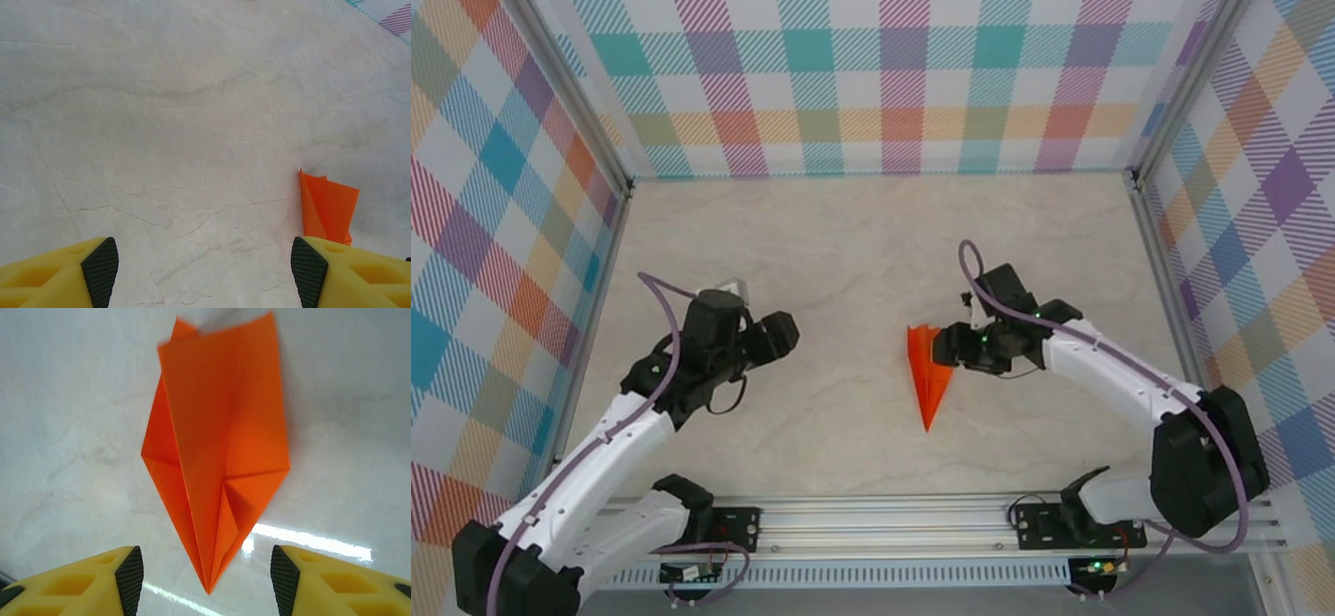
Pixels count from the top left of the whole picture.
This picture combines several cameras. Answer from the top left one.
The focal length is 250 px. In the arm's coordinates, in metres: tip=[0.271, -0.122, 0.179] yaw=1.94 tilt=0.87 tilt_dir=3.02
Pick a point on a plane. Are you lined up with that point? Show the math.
Plane: at (327, 205)
Spot straight below the gripper: (117, 238)
Error right in the picture ≈ 0.249 m
Error up in the picture ≈ 0.036 m
Picture right, in the arm's axes = (cos(yaw), sin(yaw)) = (cos(1.94), sin(1.94)) = (-0.361, 0.933)
Picture up, in the arm's axes = (-sin(yaw), cos(yaw)) = (-0.933, -0.361)
Move = error right * picture right + error up * picture up = 0.249 * (-0.361, 0.933) + 0.036 * (-0.933, -0.361) = (-0.123, 0.219) m
Goal = tip + move = (0.271, -0.122) + (-0.123, 0.219) = (0.148, 0.097) m
Length of the move = sqrt((-0.123)^2 + 0.219^2) = 0.251 m
Lined up (within 0.02 m)? 0.251 >= 0.02, so no
